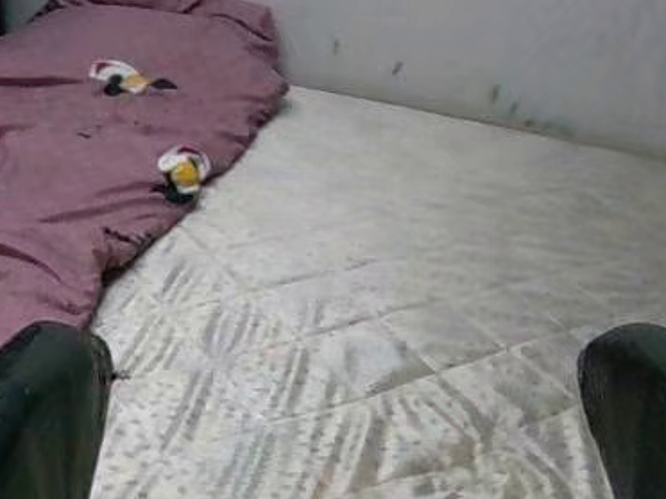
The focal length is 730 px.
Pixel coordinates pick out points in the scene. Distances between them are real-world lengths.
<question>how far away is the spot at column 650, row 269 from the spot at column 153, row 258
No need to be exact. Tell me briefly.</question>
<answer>Roughly 63 centimetres.</answer>
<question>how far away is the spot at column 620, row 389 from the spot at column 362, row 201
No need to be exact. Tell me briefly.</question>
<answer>Roughly 91 centimetres.</answer>
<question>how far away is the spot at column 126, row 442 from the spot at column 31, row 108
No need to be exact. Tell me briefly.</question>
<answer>Roughly 65 centimetres.</answer>
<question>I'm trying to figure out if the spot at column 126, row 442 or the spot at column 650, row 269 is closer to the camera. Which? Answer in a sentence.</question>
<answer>It's the spot at column 126, row 442.</answer>
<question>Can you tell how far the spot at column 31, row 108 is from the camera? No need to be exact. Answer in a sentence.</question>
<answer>It's about 103 centimetres away.</answer>
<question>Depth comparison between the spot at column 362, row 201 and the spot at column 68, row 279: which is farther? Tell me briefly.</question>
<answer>Looks like the spot at column 362, row 201.</answer>
